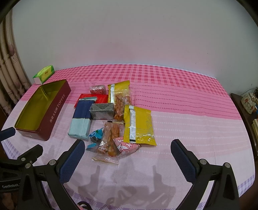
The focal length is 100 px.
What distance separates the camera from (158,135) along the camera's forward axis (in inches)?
8.63

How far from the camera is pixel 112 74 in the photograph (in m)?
0.417

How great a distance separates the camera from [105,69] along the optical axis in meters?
0.456

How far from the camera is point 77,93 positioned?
0.342 metres

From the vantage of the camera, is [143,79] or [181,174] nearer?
[181,174]

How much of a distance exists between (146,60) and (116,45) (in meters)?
0.163

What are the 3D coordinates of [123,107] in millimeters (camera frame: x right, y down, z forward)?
(-12, 6, 253)

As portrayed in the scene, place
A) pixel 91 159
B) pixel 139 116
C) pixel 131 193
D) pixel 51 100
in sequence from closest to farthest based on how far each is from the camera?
pixel 131 193
pixel 91 159
pixel 139 116
pixel 51 100

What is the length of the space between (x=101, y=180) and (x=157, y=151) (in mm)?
129

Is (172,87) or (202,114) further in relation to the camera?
(172,87)

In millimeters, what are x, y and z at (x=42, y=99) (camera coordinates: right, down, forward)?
(-378, -28, 330)

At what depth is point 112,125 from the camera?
0.220m

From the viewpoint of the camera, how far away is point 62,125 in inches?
9.55

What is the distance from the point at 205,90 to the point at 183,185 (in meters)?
0.362

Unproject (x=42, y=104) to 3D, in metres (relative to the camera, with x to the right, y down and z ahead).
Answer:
(-0.355, -0.007, 0.309)

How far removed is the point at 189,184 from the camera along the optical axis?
131 millimetres

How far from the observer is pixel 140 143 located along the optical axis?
0.187 metres

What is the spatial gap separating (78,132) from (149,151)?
0.161m

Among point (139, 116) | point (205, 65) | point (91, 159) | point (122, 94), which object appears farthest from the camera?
point (205, 65)

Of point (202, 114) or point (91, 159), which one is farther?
point (202, 114)

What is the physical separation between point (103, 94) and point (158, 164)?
251 mm

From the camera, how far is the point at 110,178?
154mm

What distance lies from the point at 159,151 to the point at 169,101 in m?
0.161
